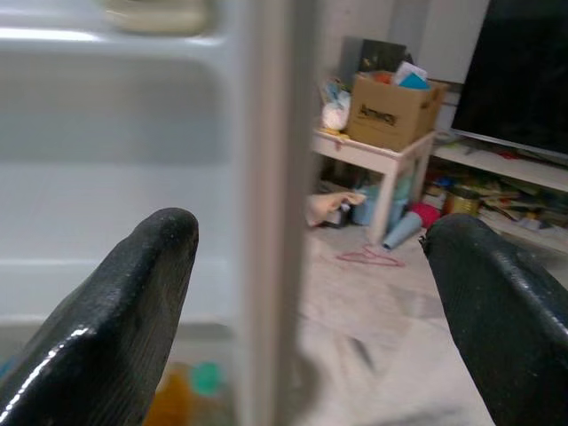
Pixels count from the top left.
The distance from the surface at (391, 182) to the surface at (385, 337) is 557 mm.
The surface at (391, 182) has a depth from the camera of 1328 mm.
Relative to the camera, the surface at (213, 31) is deeper than the surface at (510, 377) by 126 mm.
The vector from the surface at (510, 377) to the surface at (479, 275) has a length of 20 mm.
